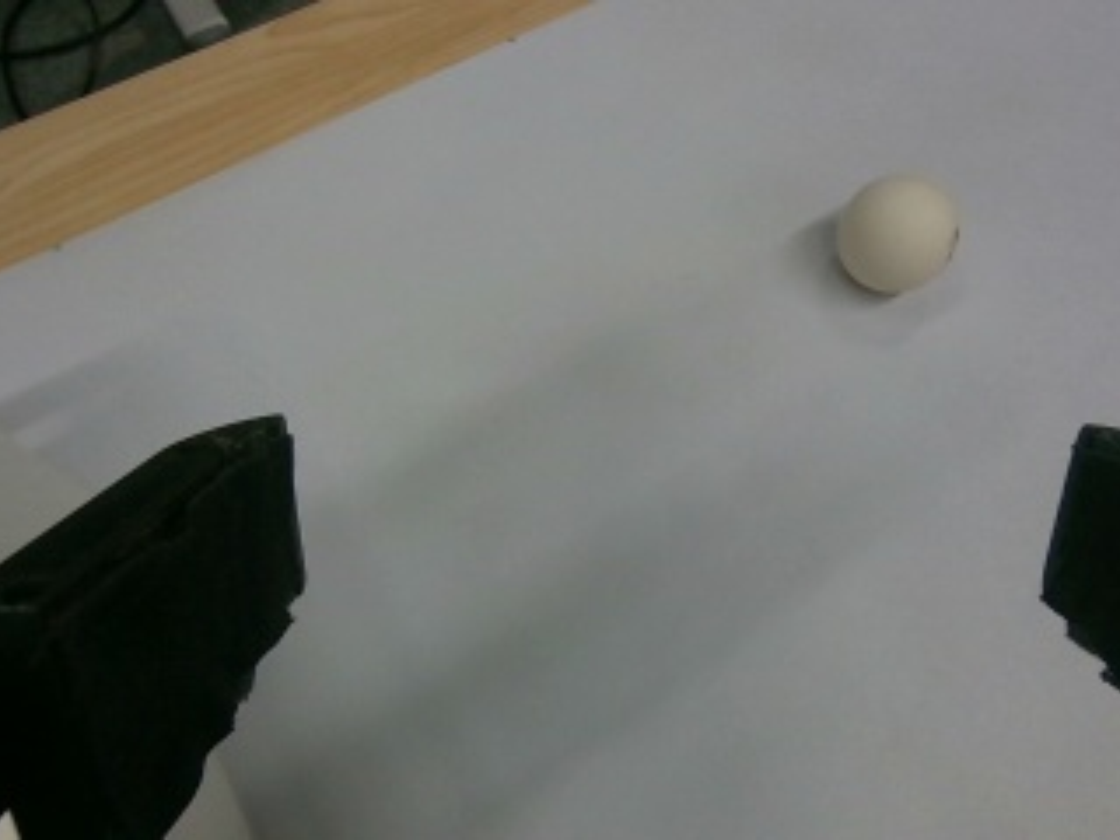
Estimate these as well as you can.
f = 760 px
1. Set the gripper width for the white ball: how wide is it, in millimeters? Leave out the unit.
38
